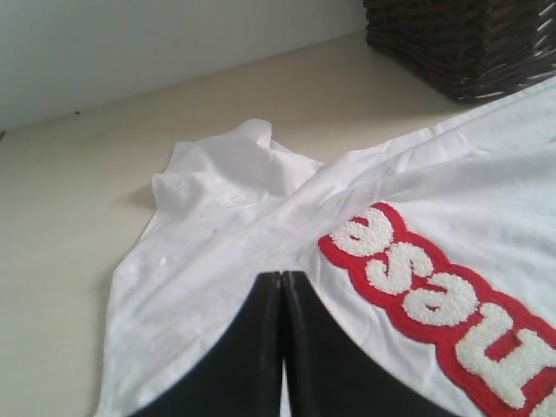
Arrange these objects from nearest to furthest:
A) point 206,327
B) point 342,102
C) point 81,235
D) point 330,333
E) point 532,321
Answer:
point 330,333 < point 532,321 < point 206,327 < point 81,235 < point 342,102

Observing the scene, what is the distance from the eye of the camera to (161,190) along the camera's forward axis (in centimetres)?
44.7

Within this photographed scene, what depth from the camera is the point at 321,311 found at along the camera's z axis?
0.092m

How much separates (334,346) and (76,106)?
0.673m

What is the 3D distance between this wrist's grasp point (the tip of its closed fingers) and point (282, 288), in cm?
1.9

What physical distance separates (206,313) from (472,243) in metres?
0.194

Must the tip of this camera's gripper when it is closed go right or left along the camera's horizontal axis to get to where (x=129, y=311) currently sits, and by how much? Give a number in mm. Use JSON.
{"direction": "left", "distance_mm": 114}

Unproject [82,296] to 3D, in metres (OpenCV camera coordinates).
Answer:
(-0.160, 0.088, 0.356)

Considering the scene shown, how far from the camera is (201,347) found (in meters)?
0.291

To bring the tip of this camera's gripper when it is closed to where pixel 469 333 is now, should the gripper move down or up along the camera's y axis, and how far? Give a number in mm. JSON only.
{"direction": "down", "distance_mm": 52}

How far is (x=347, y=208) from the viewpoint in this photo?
0.356 metres

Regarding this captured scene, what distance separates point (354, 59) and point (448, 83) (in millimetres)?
173

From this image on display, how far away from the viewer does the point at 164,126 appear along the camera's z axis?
55.8 centimetres

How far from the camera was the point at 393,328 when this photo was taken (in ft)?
0.872

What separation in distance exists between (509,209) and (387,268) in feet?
0.314

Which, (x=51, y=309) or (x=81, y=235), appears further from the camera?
(x=81, y=235)

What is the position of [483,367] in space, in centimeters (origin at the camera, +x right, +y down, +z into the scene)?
(11.2, 9.7, 23.5)

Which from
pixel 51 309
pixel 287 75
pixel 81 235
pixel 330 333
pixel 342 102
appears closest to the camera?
pixel 330 333

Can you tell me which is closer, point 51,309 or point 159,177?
point 51,309

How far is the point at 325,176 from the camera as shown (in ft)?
1.297

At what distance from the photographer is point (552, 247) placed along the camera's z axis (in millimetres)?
275

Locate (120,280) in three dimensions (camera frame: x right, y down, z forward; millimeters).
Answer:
(-130, 76, 359)

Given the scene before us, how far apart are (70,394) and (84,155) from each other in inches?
13.04

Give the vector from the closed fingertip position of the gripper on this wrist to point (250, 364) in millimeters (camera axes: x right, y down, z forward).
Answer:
(-6, -2, -47)

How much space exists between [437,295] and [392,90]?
0.937ft

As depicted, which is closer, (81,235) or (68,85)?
(81,235)

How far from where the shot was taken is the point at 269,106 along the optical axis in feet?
1.756
